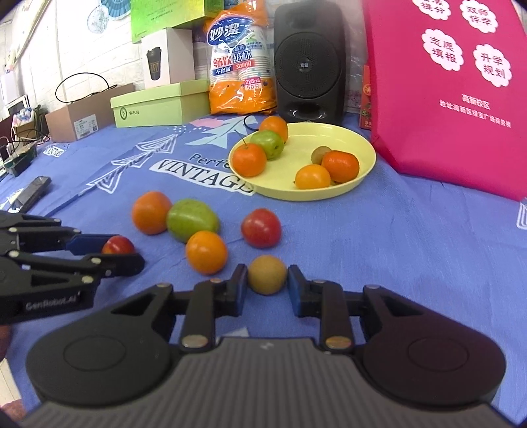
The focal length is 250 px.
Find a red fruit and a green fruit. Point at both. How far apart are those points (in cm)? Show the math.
Red fruit: pixel (260, 226), depth ≈ 19.0 cm
Green fruit: pixel (189, 216), depth ≈ 19.4 cm
Offset across the image ≈ 5.9 cm
Depth offset = 19.4 − 19.0 = 0.4 cm
Total distance = √(offset across the image² + depth offset²) = √(5.9² + 0.4²) = 5.9 cm
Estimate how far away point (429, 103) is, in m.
0.24
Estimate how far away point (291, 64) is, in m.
0.37
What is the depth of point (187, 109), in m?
0.48
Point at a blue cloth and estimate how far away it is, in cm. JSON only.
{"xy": [449, 247], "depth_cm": 17.3}
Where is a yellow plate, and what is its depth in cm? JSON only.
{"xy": [277, 189], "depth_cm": 24.1}
